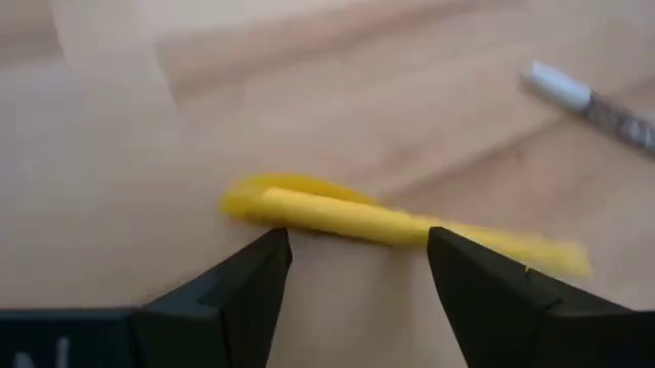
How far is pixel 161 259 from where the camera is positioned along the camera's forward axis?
0.099 metres

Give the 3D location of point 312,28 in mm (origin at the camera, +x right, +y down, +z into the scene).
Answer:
(-7, -66, 136)

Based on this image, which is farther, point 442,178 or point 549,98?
point 549,98

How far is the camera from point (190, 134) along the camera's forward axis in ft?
0.367

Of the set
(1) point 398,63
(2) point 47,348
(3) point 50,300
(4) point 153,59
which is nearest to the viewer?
(2) point 47,348

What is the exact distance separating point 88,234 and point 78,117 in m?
0.039

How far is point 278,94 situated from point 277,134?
0.054 feet

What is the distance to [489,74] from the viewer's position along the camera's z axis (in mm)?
150

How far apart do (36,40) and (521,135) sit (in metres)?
0.187

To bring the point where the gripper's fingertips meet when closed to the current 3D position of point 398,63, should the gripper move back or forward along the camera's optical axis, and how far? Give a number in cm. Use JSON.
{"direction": "forward", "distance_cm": 3.1}

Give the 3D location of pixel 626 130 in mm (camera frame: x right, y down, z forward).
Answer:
(144, -27, 159)

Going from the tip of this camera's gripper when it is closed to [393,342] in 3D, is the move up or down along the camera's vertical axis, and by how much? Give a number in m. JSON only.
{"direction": "down", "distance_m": 0.031}

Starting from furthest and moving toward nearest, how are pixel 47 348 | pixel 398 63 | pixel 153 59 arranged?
pixel 398 63 > pixel 153 59 > pixel 47 348

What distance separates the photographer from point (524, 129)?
145 mm

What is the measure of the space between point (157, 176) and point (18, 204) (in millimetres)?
37

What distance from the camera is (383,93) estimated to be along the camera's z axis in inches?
5.27

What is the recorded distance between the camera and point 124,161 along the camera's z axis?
0.105 meters

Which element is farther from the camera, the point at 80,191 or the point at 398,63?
the point at 398,63

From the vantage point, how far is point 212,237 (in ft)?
0.340

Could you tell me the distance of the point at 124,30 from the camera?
0.387 ft

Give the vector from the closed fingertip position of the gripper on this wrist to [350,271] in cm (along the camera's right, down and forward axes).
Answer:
(-0.3, 0.9, 0.1)

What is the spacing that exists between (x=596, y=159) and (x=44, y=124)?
21.5cm

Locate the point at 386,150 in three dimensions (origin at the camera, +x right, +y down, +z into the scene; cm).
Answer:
(2.1, -1.4, 12.6)

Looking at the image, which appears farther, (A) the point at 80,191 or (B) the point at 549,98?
(B) the point at 549,98

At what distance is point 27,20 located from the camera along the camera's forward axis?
11.1 centimetres

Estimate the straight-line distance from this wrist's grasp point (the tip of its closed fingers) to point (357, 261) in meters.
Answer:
0.007

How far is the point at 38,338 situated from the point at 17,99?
106mm
